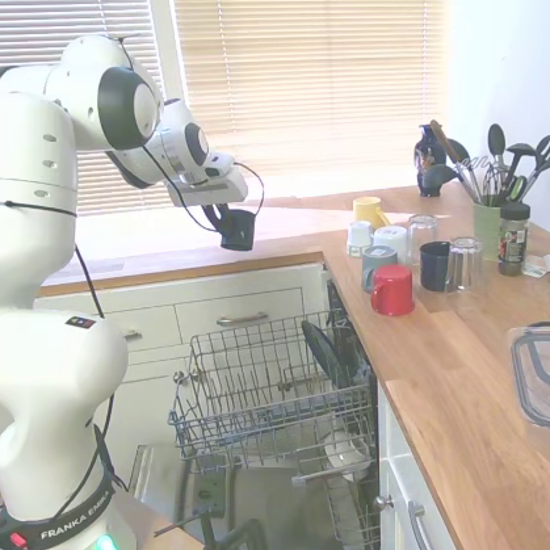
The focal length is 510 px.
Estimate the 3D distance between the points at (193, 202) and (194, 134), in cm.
23.7
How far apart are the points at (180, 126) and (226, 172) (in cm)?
15.3
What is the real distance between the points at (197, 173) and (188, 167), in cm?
9.8
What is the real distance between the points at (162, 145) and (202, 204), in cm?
24.1
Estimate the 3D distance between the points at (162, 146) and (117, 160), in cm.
9.9
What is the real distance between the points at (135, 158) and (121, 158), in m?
0.067
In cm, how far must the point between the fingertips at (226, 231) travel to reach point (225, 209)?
7.2
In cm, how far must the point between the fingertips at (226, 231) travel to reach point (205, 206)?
8.8
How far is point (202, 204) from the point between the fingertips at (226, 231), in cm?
9.7
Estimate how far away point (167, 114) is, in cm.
106.4
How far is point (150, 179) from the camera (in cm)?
105.5
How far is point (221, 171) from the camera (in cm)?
114.8
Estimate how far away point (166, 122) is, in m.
1.055
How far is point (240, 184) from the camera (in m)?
1.194
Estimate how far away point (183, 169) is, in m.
1.061
